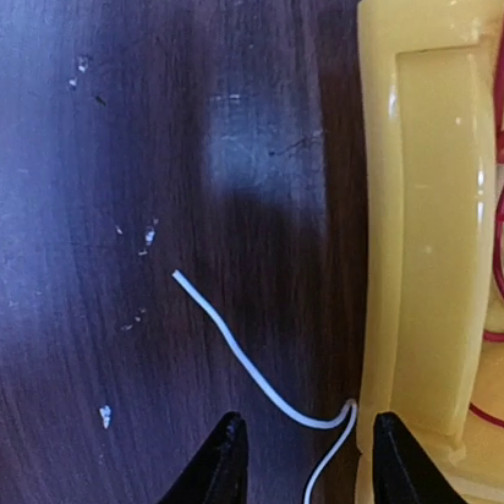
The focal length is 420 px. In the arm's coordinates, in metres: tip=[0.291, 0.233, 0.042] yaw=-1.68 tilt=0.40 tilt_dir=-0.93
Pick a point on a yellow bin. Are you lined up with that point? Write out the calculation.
Yellow bin: pixel (428, 32)
Spot straight below the gripper: (279, 375)
Offset right in the image ~ 0.025 m
Offset up in the image ~ 0.093 m
Image right, in the arm's axes = (cos(yaw), sin(yaw)) = (cos(-1.68), sin(-1.68)) = (-0.109, -0.994)
Image up, in the arm's axes = (-sin(yaw), cos(yaw)) = (0.994, -0.109)
Move = offset right * image right + offset up * image up = 0.025 * (-0.109, -0.994) + 0.093 * (0.994, -0.109) = (0.090, -0.035) m
New position = tip + move = (0.291, 0.233) + (0.090, -0.035) = (0.381, 0.198) m
Distance to move = sqrt(0.090**2 + (-0.035)**2) = 0.097 m
Lined up (within 0.02 m)? 0.097 >= 0.02, so no
